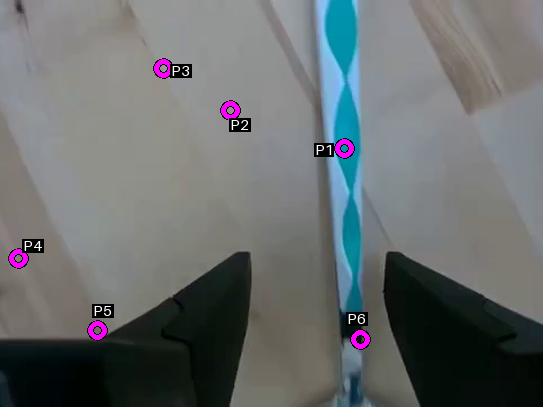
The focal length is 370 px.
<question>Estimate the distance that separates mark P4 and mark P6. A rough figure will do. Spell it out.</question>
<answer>One hundred ten millimetres.</answer>
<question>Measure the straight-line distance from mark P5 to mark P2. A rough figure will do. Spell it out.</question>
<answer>Eighty-one millimetres.</answer>
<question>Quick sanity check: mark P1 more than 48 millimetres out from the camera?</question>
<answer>Yes.</answer>
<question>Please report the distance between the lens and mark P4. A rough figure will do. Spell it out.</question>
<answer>One hundred eighteen millimetres.</answer>
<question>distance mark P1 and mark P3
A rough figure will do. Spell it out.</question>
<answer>Sixty-five millimetres.</answer>
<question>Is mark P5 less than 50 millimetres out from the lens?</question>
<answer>No.</answer>
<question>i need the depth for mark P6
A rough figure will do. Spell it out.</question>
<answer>One hundred twelve millimetres.</answer>
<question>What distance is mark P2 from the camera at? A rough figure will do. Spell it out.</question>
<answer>One hundred twenty millimetres.</answer>
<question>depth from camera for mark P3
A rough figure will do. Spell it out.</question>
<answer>One hundred twenty-two millimetres.</answer>
